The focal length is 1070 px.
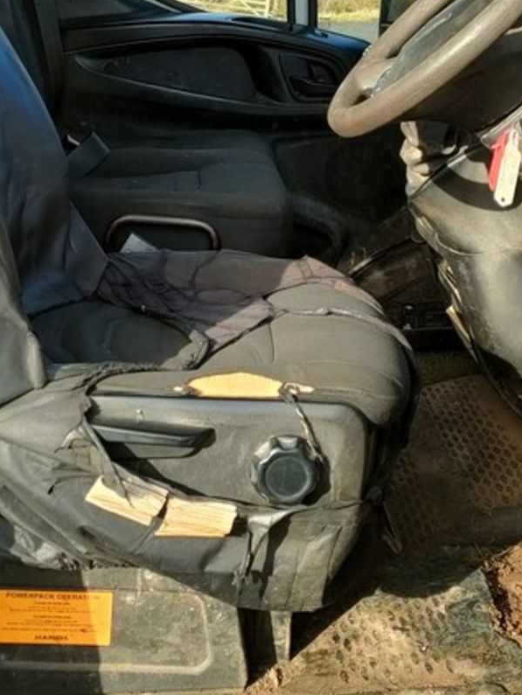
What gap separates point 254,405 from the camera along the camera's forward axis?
120 cm

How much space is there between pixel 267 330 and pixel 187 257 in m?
0.36

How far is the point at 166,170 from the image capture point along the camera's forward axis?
258 cm

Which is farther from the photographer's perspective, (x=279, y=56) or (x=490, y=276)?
(x=279, y=56)

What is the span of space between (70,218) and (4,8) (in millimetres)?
1077

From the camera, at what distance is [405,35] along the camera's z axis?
155 centimetres

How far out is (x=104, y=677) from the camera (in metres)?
1.32

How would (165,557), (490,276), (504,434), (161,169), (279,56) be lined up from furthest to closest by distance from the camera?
(279,56) > (161,169) > (504,434) > (490,276) > (165,557)

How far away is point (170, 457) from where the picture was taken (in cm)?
117

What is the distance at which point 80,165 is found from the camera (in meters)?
2.51

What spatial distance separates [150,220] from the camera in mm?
2011

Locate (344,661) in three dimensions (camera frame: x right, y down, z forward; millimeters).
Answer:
(102, 374, 1361)

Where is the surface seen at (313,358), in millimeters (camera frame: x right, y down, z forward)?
(66, 12, 1359)

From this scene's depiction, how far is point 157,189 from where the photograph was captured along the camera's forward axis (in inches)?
93.3

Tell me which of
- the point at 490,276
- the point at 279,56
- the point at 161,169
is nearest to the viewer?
the point at 490,276

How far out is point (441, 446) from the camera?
187 cm

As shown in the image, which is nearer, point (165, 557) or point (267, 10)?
point (165, 557)

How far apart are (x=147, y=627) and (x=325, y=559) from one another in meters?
0.24

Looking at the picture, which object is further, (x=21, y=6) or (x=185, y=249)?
(x=21, y=6)

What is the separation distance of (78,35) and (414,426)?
5.65ft

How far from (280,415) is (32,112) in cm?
81

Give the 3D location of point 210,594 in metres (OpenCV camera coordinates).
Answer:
(-0.05, 0.27, 1.23)

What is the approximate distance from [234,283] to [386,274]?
2.91ft
